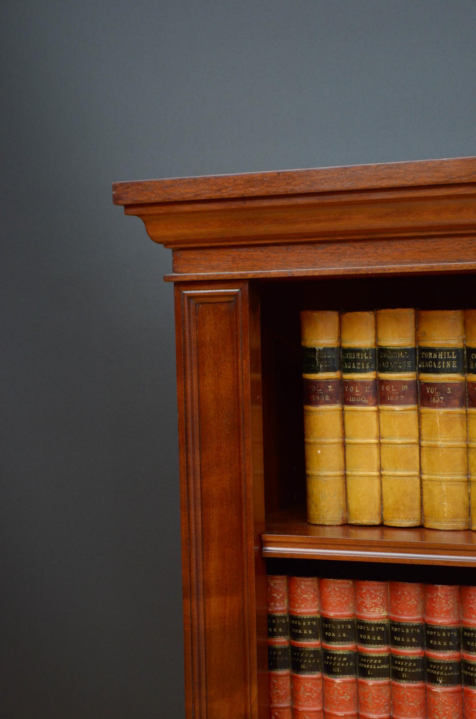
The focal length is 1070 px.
As the crow flies, the dark green spine label at pixel [441, 360] to the tan leather book spine at pixel [443, 418] is 6 centimetres.
Along the camera's viewing axis, the leather-bound book at pixel [398, 417] is 113 centimetres out.
The camera sees the dark green spine label at pixel [441, 360] at a depth of 112 centimetres.
The true width of the tan leather book spine at pixel [443, 418] is 5 centimetres.
Of the tan leather book spine at pixel [443, 418] and the dark green spine label at pixel [441, 360], the one you would call bigger is the tan leather book spine.
In real life, the maroon spine label at pixel [442, 394] is about 5 centimetres long.
The span of the leather-bound book at pixel [398, 417] from edge to edge is 4 centimetres.
